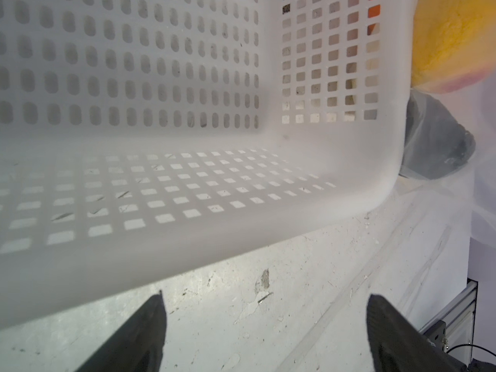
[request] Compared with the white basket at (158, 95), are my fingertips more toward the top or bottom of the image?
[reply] bottom
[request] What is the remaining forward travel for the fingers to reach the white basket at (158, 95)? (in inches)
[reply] 4.6
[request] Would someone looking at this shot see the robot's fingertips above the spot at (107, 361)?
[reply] yes
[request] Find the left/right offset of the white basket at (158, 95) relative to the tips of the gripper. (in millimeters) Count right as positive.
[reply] -74
